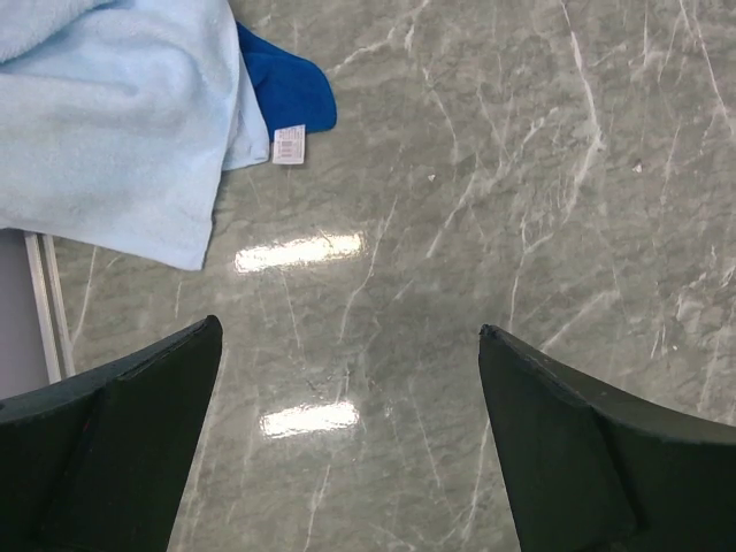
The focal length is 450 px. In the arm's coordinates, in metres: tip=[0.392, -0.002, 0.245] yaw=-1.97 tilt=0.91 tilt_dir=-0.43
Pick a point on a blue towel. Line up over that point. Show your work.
Blue towel: at (294, 97)
Going straight down, the gripper lands at: (352, 307)
Gap right in the picture ≈ -0.048 m
Gap up in the picture ≈ 0.173 m
Picture right, in the arm's axes = (cos(yaw), sin(yaw)) = (cos(-1.97), sin(-1.97)) = (-0.389, -0.921)
Picture up, in the arm's axes = (-sin(yaw), cos(yaw)) = (0.921, -0.389)
Move = gap right · picture right + gap up · picture up = -0.048 · (-0.389, -0.921) + 0.173 · (0.921, -0.389) = (0.178, -0.023) m
New position = tip + move = (0.392, -0.002) + (0.178, -0.023) = (0.570, -0.025) m
Distance to move = √(0.178² + (-0.023)²) = 0.179 m
Already lined up (within 0.02 m)? 0.179 ≥ 0.02, so no
